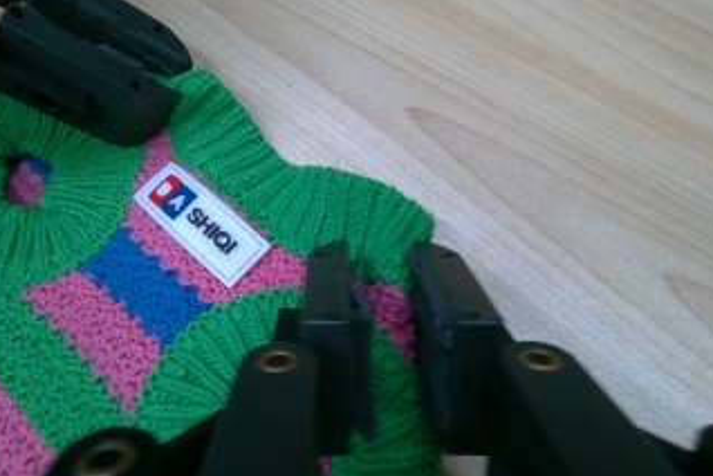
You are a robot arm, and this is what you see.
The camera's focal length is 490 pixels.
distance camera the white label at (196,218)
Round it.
Around 11 centimeters.
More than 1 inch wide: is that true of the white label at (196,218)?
nope
